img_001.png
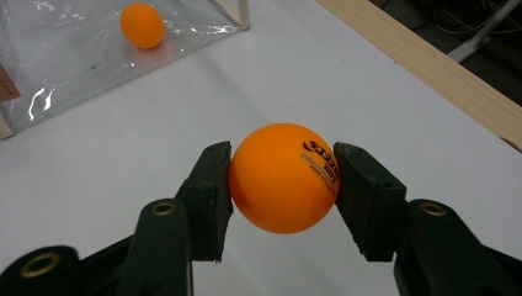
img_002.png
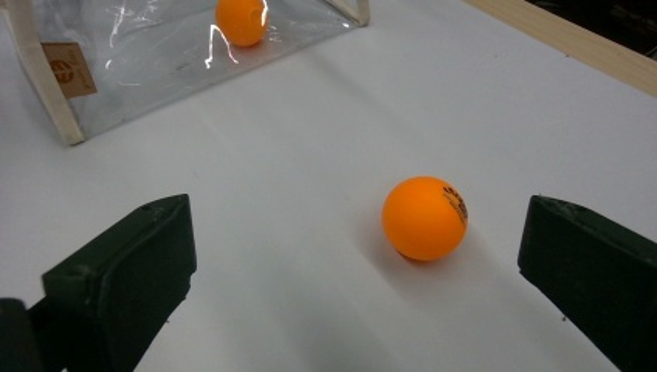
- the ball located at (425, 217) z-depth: 6 in
